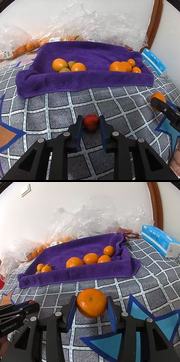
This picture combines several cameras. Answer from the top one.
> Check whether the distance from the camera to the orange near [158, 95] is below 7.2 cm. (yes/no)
no
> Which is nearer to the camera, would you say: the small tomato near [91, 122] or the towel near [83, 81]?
the small tomato
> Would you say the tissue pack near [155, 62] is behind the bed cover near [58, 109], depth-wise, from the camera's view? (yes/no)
yes
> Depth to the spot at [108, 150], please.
approximately 5.9 cm
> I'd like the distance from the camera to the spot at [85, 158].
approximately 8.1 cm
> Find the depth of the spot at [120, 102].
approximately 15.9 cm
